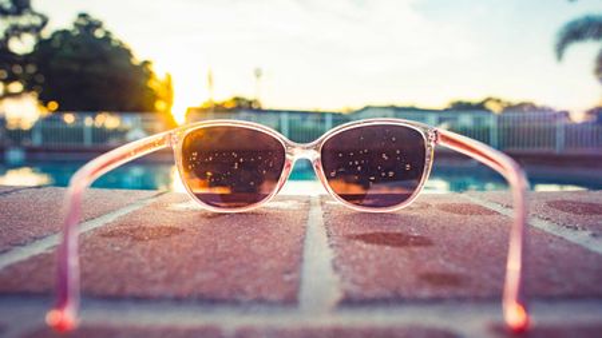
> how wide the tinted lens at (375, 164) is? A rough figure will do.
0.06 m
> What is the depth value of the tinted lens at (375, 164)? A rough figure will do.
0.31 m
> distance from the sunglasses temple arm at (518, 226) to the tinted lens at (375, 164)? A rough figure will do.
0.16 m
